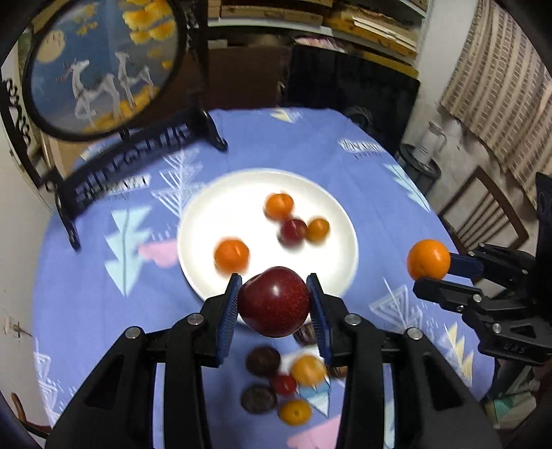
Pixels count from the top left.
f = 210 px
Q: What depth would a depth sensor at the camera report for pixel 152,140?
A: 357 mm
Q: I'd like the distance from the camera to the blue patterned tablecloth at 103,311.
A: 217 mm
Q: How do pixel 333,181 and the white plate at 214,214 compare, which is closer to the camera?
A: the white plate at 214,214
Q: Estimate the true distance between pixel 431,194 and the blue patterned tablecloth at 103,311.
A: 1773 mm
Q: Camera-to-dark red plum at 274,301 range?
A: 95 mm
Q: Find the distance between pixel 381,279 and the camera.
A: 299 mm
